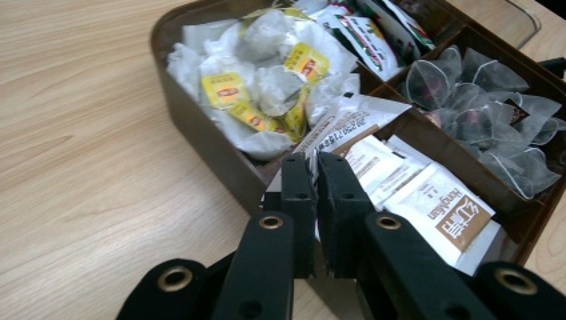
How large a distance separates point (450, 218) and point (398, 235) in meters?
0.139

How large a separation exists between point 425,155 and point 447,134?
25mm

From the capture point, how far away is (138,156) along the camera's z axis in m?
0.207

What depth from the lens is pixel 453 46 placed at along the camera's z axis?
266 millimetres

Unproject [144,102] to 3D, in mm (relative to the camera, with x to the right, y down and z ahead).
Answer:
(-110, -47, 230)

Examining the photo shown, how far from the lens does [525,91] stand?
247mm

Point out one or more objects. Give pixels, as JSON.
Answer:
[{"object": "white paper sachet", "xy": [347, 120]}]

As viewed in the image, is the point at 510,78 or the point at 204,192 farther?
the point at 510,78

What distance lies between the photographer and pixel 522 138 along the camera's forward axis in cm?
22.1

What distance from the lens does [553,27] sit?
0.407m

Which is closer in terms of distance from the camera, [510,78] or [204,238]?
[204,238]

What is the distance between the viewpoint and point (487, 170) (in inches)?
7.55

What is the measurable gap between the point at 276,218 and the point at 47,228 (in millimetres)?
176

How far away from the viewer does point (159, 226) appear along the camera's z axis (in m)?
0.187

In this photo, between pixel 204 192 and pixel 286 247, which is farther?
pixel 204 192

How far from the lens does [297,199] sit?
0.079 m

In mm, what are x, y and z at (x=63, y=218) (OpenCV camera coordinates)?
(-137, 36, 178)

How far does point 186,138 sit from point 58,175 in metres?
0.085
